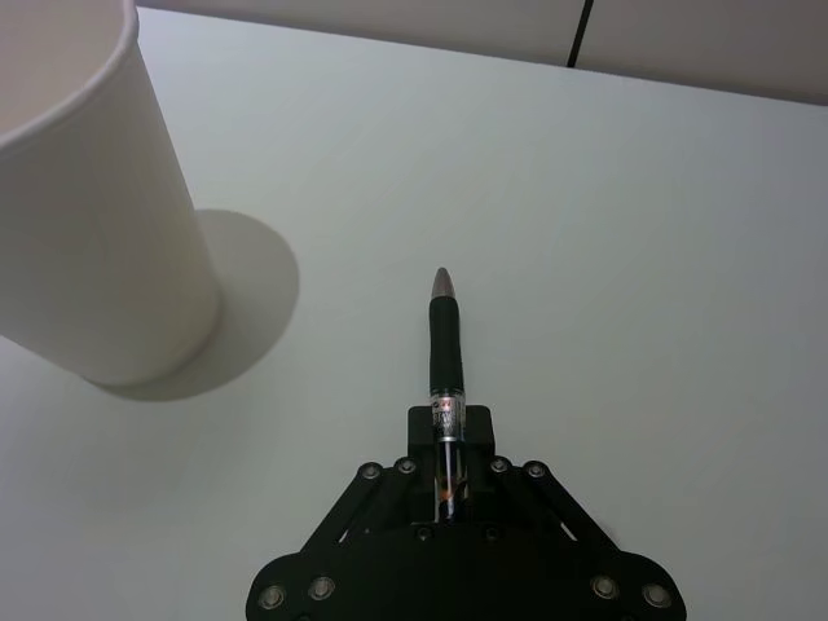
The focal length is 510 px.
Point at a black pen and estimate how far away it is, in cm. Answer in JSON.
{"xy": [444, 313], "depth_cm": 19.3}
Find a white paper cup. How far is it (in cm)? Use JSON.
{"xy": [110, 294], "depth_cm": 14.2}
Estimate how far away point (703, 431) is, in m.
0.19
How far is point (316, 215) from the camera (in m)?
0.24
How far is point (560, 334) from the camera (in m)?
0.21
